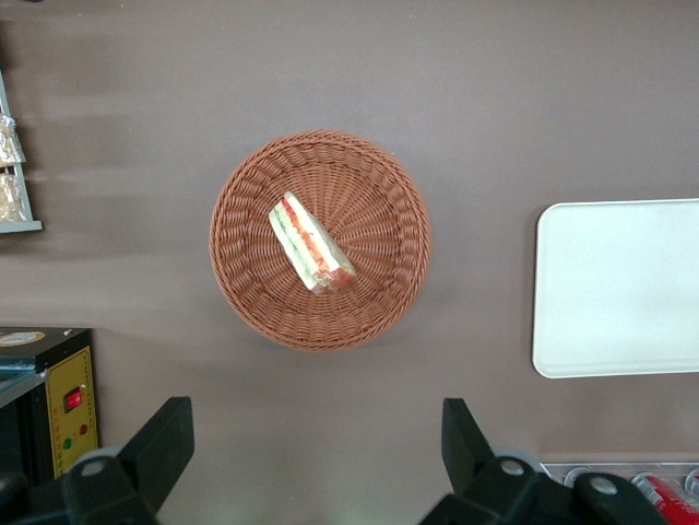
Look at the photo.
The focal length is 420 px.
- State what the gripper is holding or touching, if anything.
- The gripper is not holding anything.
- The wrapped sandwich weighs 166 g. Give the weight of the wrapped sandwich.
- 166 g
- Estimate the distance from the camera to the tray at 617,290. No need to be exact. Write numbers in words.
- twenty-five inches
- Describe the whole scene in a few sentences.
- A grey tabletop is seen from above, with a wicker basket holding a wrapped sandwich near the middle and a white rectangular tray on the right. A black and yellow machine with a red switch is at the lower left, and clear-wrapped items sit in a rack at the left edge. Black gripper fingers reach in from the bottom, with some cans partly visible at the lower right.
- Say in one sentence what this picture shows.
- A wrapped sandwich lies in a round wicker basket on a grey surface, with a white tray, a black and yellow appliance and other items around it.
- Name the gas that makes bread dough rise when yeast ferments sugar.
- The gas is carbon dioxide.
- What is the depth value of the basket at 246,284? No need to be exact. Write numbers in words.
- twenty-three inches
